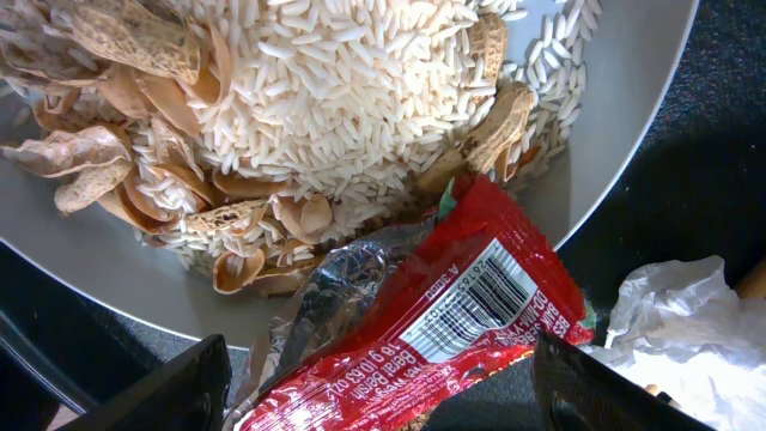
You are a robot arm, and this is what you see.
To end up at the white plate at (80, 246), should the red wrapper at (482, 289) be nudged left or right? left
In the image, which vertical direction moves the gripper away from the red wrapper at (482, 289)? down
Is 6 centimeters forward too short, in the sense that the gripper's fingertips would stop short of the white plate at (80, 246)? nope
